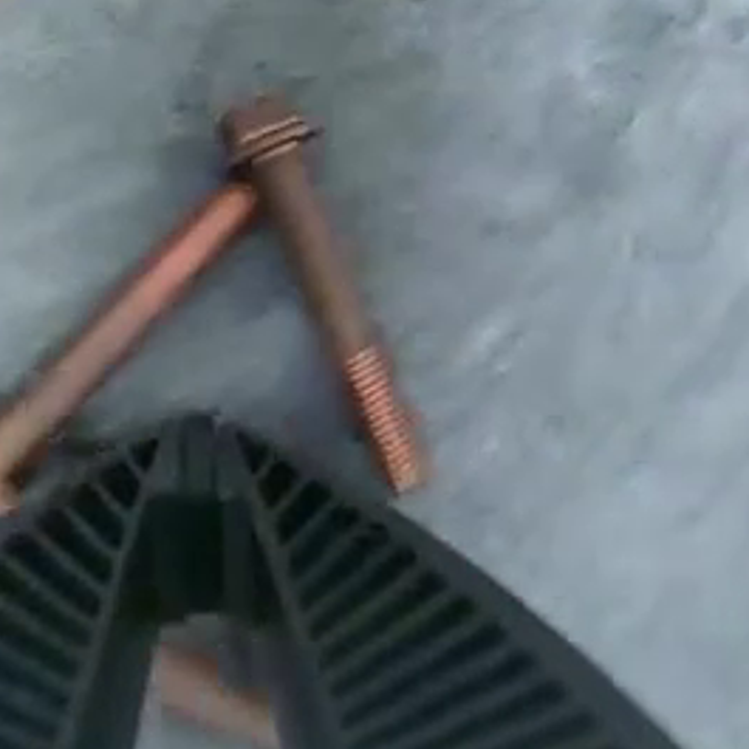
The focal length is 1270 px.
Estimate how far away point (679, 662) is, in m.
0.235
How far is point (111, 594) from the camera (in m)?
0.100
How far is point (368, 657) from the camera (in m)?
0.094
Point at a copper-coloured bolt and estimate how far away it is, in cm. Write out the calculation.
Location: (261, 134)
Opposite edges: (253, 102), (428, 463)
Apparent size = √((428 - 253)² + (463 - 102)²) = 401 px
True size ≈ 7.3 cm
Distance from the camera = focal length × true size / apparent size = 1270 × 7.3 / 401 = 23.1 cm
